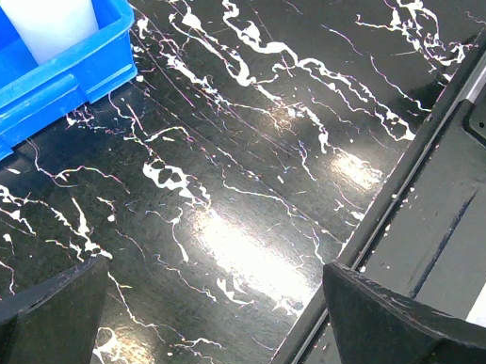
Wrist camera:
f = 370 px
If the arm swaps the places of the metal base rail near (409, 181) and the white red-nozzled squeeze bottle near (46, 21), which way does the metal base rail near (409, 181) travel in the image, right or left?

Left

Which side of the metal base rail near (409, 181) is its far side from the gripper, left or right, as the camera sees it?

Right

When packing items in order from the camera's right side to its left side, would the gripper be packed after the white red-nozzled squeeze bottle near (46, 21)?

No

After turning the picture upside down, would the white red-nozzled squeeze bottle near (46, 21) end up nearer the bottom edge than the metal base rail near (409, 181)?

Yes

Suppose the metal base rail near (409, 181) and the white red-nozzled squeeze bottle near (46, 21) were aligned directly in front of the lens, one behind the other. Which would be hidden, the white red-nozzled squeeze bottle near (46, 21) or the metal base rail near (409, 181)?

The metal base rail

